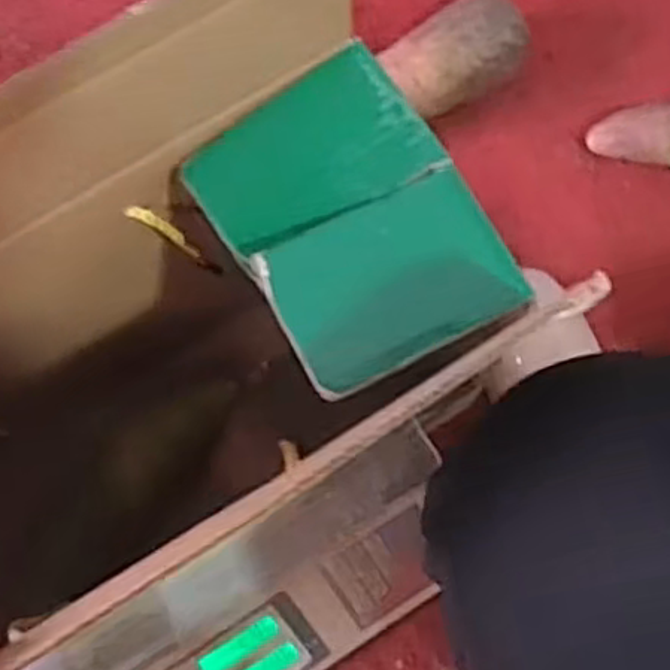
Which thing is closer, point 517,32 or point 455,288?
point 455,288

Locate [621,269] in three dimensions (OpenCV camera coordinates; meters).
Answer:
(0.227, -0.052, 0.743)

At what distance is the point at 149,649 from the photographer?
609 mm

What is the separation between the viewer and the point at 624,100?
76.7 cm

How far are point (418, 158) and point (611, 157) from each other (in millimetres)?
423

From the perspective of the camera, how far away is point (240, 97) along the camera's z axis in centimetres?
37.5

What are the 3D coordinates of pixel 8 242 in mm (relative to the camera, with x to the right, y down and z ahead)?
(-134, -38, 393)

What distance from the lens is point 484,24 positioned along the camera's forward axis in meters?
0.708

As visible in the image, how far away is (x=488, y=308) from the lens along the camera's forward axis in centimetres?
36.1

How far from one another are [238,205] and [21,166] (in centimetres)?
8.3

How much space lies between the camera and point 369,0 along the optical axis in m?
0.805

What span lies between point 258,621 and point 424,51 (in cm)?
43.2

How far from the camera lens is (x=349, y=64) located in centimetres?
38.6

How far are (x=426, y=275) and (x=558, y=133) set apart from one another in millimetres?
456

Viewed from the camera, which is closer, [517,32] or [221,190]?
[221,190]

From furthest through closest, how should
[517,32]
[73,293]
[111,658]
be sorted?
1. [517,32]
2. [111,658]
3. [73,293]

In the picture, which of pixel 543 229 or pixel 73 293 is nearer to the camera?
pixel 73 293

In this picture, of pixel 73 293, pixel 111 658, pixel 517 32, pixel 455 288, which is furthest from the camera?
pixel 517 32

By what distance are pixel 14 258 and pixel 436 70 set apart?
40.7 centimetres

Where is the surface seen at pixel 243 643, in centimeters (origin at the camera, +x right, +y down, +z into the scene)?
(-6.0, 20.6, 64.3)

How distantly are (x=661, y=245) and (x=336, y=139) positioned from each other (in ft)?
1.423

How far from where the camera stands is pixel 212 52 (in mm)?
335

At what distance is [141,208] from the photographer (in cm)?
41.0
